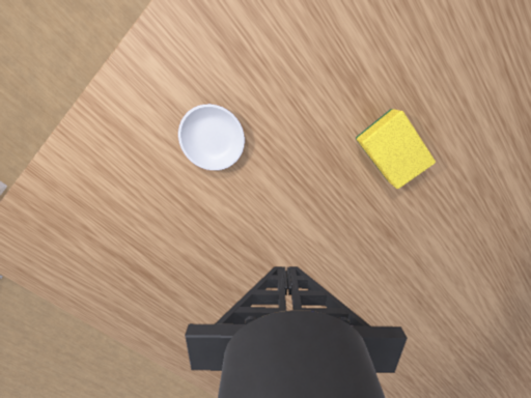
Q1. In your own frame, how far and which ways do you need to move to touch the sponge seen at [395, 148]? Measure in cm.
A1. Right by 18 cm, then up by 2 cm, then forward by 24 cm

Q2. For the TCP to reach the bowl seen at [211, 137], what translation is needed in the TCP frame? Measure in cm.
A2. Left by 10 cm, then up by 3 cm, then forward by 27 cm

Q3. Can you see if the surface at [407, 228] is left of the fingertips?
A3. Nope

Q4. To get my fingers lined up with the surface at [465, 139], which way and how far do I move sideways? Measure in cm.
A4. Right by 30 cm

Q5. Along the approach direction, how far is the surface at [465, 139] past the fingertips? Measure in cm.
A5. About 28 cm

